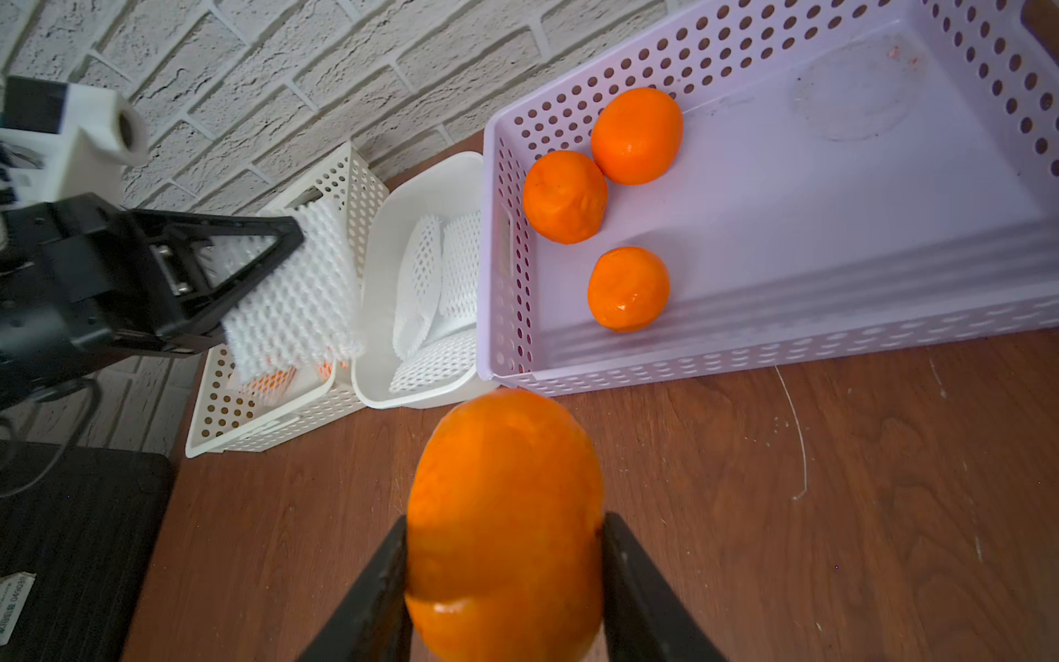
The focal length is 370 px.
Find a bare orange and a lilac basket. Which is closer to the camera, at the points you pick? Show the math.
Bare orange: at (564, 196), depth ≈ 30.4 cm
Lilac basket: at (851, 210), depth ≈ 25.4 cm
Compare the depths: 25.4 < 30.4
Closer to the camera: lilac basket
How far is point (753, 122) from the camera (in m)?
0.310
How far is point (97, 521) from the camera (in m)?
0.495
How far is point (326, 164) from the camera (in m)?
0.509
